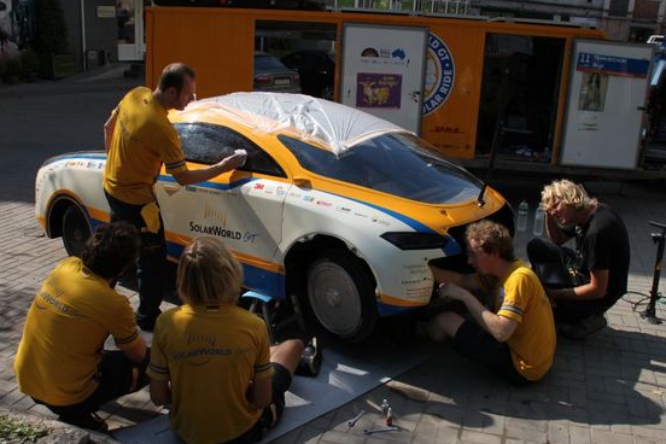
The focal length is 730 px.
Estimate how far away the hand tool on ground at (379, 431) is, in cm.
402.3
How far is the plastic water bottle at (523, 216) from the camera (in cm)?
855.1
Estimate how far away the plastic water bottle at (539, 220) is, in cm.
818.4
